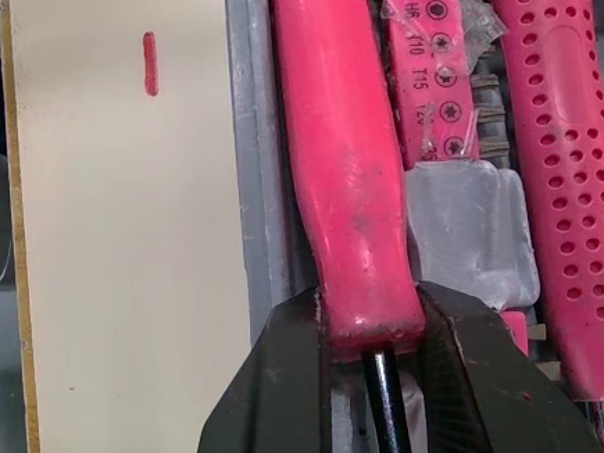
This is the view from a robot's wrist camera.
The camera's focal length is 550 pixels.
Prompt: From where this photo was taken, how far away is the pink-handled hammer near (345, 202) (m)? Roughly is fine.
Response: 0.10 m

Prompt: From where this photo was taken, how far away is the point at (576, 214) (m)? Roughly is fine.
Response: 0.11 m

Prompt: From where this photo was taken, how far away is the point at (120, 364) (m)? Roughly is fine.
Response: 0.12 m

Prompt: From where this photo was taken, how far away is the point at (342, 259) (m)? Roughly is fine.
Response: 0.09 m

Prompt: From where this photo was taken, how far away is the point at (79, 367) (m)? Roughly is fine.
Response: 0.12 m

Prompt: From where this photo was taken, how far away is the point at (378, 425) (m)? Roughly is fine.
Response: 0.09 m

Prompt: What's the distance to the point at (106, 293) from the camera position (m)? Roughly is fine.
Response: 0.12 m

Prompt: Need depth of the point at (204, 279) from the camera. I need it in m. Roughly is fine.
Response: 0.12 m

